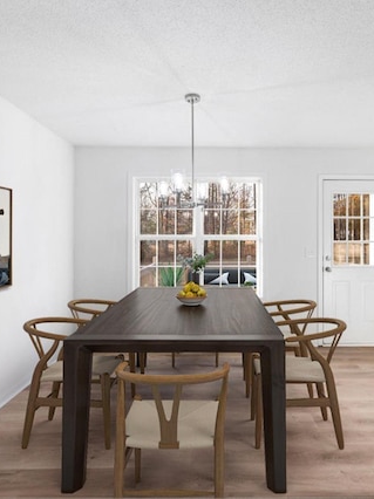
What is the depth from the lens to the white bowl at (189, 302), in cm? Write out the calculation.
Edge pixels: (176, 298), (206, 298)
Actual size parallel to the image plane: about 22.7 cm
Size in the image = 206 - 176 = 30 px
Focal length: about 420 px
Depth = focal length * actual size / size in the image = 420 * 22.7 / 30 = 317.8 cm
